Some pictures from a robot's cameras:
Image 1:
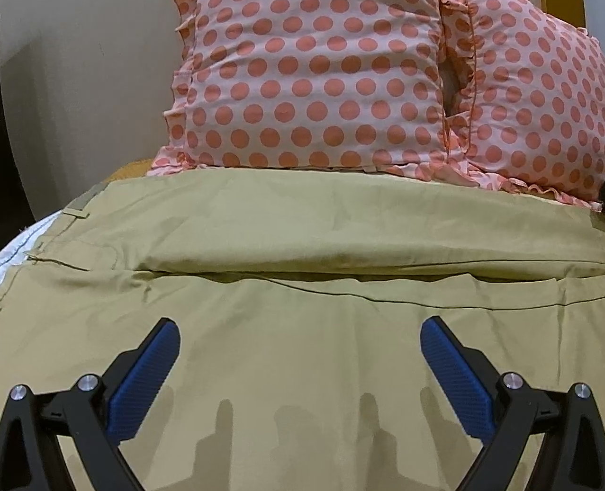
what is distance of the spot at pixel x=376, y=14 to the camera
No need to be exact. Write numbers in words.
thirty-two centimetres
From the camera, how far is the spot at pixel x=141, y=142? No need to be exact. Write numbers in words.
fifty-four centimetres
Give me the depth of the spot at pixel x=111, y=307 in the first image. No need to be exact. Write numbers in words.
eighteen centimetres
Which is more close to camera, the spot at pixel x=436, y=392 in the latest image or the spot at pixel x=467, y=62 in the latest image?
the spot at pixel x=436, y=392 in the latest image
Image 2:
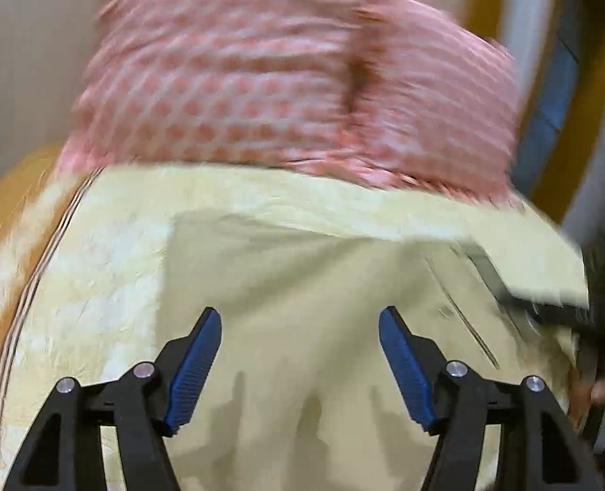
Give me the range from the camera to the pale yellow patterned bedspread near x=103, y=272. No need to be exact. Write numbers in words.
twenty-one centimetres
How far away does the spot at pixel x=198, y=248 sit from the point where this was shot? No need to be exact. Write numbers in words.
twenty-five centimetres
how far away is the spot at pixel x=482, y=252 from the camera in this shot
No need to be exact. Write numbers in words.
thirty-five centimetres
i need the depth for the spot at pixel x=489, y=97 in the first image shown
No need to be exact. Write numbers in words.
thirty-six centimetres
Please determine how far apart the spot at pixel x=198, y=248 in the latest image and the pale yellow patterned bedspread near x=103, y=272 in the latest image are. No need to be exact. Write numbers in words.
nine centimetres
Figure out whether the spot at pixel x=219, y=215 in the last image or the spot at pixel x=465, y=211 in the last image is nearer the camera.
the spot at pixel x=219, y=215 in the last image
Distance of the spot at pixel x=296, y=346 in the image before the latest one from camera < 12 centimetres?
no
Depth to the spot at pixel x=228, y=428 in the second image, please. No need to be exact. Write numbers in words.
fourteen centimetres
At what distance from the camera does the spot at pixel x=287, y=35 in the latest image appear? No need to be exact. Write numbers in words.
thirty-six centimetres
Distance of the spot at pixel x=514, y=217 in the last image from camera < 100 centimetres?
yes
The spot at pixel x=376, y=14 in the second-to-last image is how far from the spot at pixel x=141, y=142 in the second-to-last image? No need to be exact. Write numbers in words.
fifty-two centimetres
